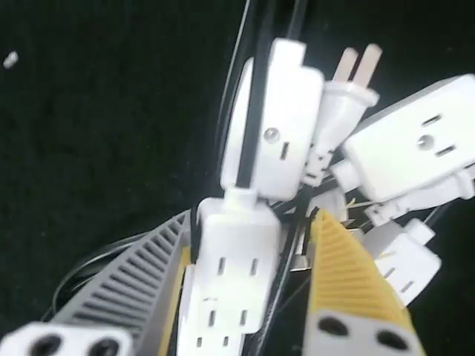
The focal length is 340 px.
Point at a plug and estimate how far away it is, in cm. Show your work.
Position in the image: (418, 141)
Endpoints: (393, 104), (433, 182)
Span in pixels = √((433 - 393)² + (182 - 104)²) = 88 px
True span ≈ 3.0 cm
Distance = focal length · true span / span in pixels = 340 · 3.0 / 88 = 11.6 cm
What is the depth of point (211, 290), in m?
0.127
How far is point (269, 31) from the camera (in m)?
0.115
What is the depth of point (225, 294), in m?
0.128
